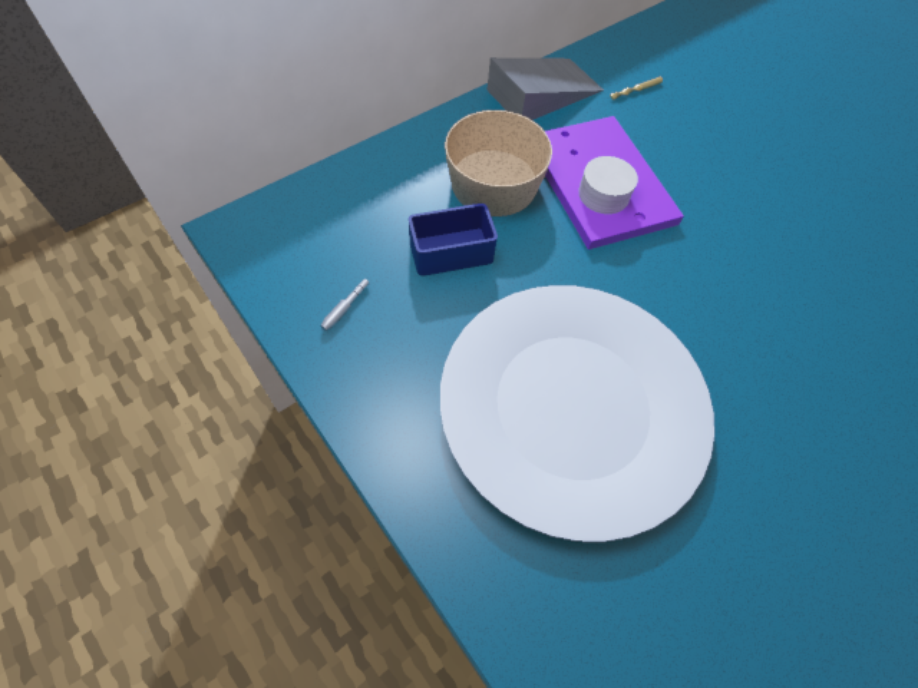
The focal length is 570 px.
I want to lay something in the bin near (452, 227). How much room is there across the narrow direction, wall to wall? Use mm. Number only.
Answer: 39
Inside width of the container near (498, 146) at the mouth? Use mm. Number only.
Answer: 100
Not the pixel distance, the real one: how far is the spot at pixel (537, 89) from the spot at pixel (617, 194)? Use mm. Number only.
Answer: 166
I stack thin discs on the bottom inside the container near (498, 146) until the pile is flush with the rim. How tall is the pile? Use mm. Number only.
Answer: 45
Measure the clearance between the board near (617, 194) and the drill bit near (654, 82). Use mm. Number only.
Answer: 40
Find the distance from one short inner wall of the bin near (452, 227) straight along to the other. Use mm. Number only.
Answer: 69
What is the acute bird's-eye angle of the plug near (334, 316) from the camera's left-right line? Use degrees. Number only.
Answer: 57
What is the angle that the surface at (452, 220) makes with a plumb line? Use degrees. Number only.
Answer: 0
